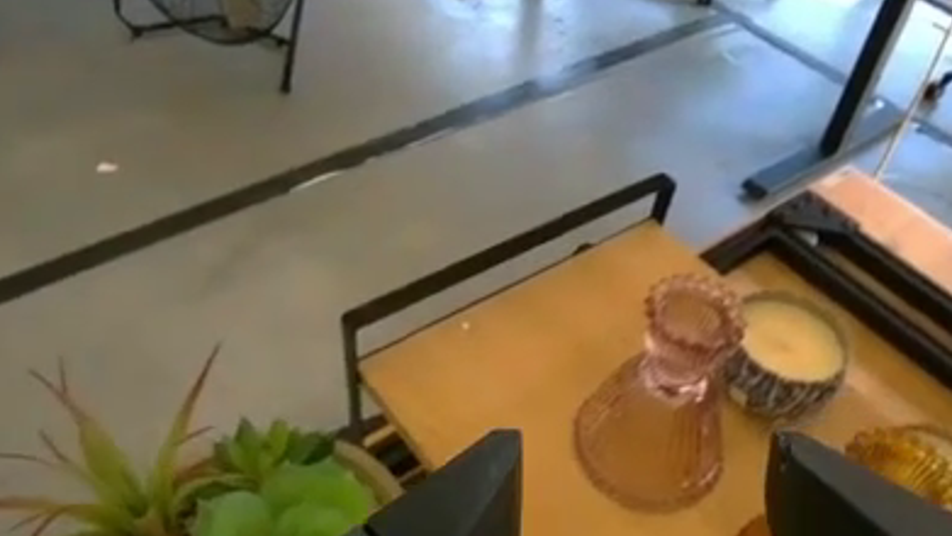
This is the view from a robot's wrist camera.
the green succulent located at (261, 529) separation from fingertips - 0.232 meters
